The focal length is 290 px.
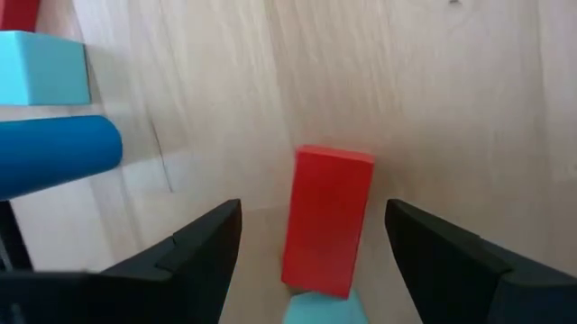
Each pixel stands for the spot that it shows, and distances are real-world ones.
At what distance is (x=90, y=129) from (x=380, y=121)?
0.13 metres

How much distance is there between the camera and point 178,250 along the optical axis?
0.07 m

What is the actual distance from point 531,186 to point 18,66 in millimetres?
208

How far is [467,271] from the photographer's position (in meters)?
0.06

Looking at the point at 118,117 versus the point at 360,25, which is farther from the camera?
the point at 118,117

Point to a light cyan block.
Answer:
(321, 310)

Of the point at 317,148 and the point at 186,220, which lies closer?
the point at 317,148

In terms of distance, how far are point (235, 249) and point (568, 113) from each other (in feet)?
0.41

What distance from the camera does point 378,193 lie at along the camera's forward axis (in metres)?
0.12

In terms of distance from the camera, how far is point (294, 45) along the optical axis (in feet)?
0.39

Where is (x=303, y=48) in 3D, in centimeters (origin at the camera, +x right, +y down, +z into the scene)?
(0.7, -4.6, 11.9)

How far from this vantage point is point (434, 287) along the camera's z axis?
0.250 ft

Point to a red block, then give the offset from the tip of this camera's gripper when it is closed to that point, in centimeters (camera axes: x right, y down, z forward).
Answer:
[326,220], offset (0.5, 0.6, 0.6)

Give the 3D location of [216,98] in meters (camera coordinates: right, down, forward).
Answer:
(-0.032, -0.028, 0.132)

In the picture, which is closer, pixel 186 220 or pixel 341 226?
pixel 341 226

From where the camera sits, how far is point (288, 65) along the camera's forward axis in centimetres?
12.2

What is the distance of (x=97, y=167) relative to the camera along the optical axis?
13.9cm

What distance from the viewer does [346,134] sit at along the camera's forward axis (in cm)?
12.1

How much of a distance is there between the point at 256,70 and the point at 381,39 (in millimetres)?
52
